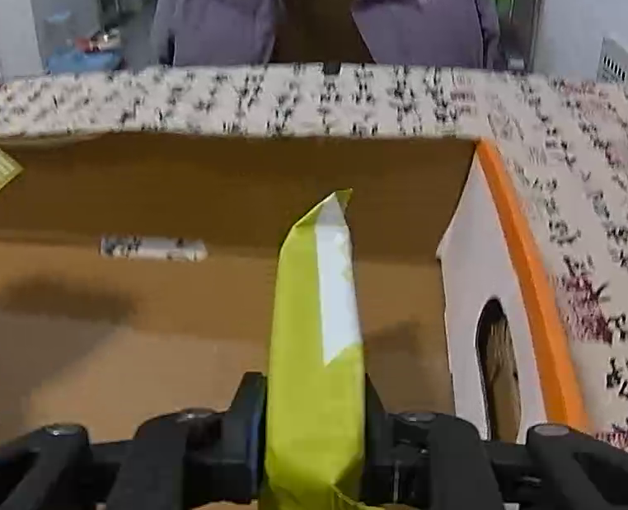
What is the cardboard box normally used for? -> It is normally used for holding, storing or carrying things.
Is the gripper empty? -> No, it's holding something.
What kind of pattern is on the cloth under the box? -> It has rows of dark, calligraphy-like characters on a pale background, with some reddish marks.
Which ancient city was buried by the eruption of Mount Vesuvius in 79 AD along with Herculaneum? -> The Roman city of Pompeii was buried by that eruption.
Looking at this photo, what's the depth of point x=77, y=391? Reply in plain English. -> From where the picture was taken, point x=77, y=391 is about 23.9 centimetres away.
Along the viewing direction, how far away is point x=309, y=39? Reply in plain English. -> The distance from the camera to point x=309, y=39 is 107.5 centimetres.
the spot at pixel x=315, y=349 further from lens than point x=114, y=365
Yes or no? -> no
